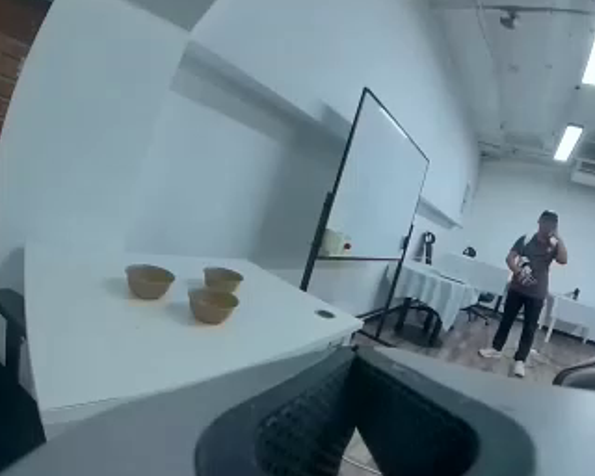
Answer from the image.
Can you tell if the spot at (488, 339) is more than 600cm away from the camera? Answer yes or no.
no
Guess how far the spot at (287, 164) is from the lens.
Around 141cm.
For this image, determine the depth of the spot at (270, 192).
It's about 139cm away.
